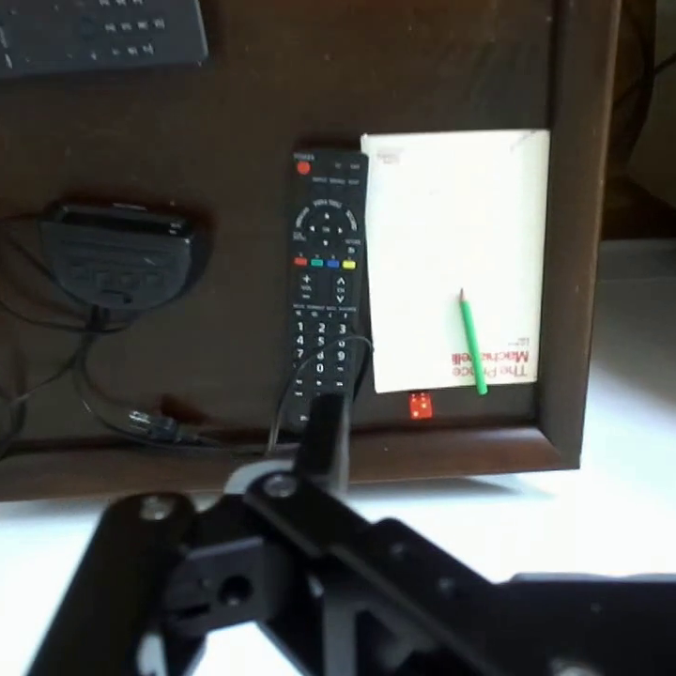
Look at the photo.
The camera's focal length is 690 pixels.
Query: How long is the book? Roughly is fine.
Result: 7 inches
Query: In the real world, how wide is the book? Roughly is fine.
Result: 5 inches
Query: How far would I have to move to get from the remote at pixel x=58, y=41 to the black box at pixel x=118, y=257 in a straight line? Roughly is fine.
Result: 5 inches
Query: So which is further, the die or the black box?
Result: The die
